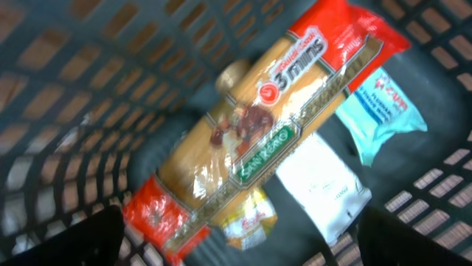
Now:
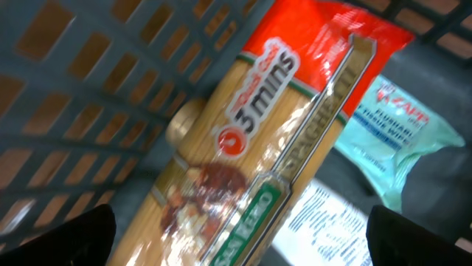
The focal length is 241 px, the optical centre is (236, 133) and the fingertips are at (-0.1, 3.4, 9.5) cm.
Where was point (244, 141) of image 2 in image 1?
[277, 95]
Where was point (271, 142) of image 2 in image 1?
[295, 99]
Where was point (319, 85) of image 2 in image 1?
[336, 66]
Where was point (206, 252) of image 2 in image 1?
[237, 163]
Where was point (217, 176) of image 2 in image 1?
[254, 115]
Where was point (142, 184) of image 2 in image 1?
[185, 118]
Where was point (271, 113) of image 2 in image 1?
[299, 79]
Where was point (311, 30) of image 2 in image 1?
[340, 26]
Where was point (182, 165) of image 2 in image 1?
[231, 104]
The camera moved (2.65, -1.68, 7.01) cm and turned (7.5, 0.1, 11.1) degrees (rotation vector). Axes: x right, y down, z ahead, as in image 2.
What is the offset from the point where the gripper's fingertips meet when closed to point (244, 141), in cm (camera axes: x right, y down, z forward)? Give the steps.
In image 1: (277, 95)
Lens distortion: small
With the camera's turn undone = (277, 95) rotated by (-7.5, -0.1, -11.1) degrees = (271, 120)
Parallax in x = 271 − 244 = 27 px
Pixels from centre = 271 − 236 = 35 px
Depth = (focal length × move right − pixels from centre × move ahead) ÷ parallax = (241 × 2.65 − 35 × 7.01) ÷ 27 = (638.65 − 245.35) ÷ 27 = 393.3 ÷ 27 = 14.6 cm
Right of the camera = (x − centre x) × depth ÷ focal length = (244 − 236) × 14.6 ÷ 241 = 0.5 cm
Down from the camera = (y − centre y) × depth ÷ focal length = (141 − 133) × 14.6 ÷ 241 = 0.5 cm
Offset = (right, down, depth) − fingertips = (0.5, 0.5, 14.6) − (-0.1, 3.4, 9.5) = (0.6, -2.9, 5.1) cm
Between the fingers? no
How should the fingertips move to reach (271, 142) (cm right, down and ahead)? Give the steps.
In image 1: (295, 99)
Lens distortion: small
With the camera's turn undone = (295, 99) rotated by (-7.5, -0.1, -11.1) degrees = (289, 120)
Parallax in y = 120 − 142 = -22 px
Pixels from centre = 120 − 133 = -13 px
Depth = (focal length × move down − pixels from centre × move ahead) ÷ parallax = (241 × (-1.68) − (-13) × 7.01) ÷ (-22) = (-404.88 − (-91.13)) ÷ (-22) = -313.75 ÷ (-22) = 14.3 cm
Right of the camera = (x − centre x) × depth ÷ focal length = (271 − 236) × 14.3 ÷ 241 = 2.1 cm
Down from the camera = (y − centre y) × depth ÷ focal length = (142 − 133) × 14.3 ÷ 241 = 0.5 cm
Offset = (right, down, depth) − fingertips = (2.1, 0.5, 14.3) − (-0.1, 3.4, 9.5) = (2.2, -2.9, 4.8) cm
Between the fingers? no
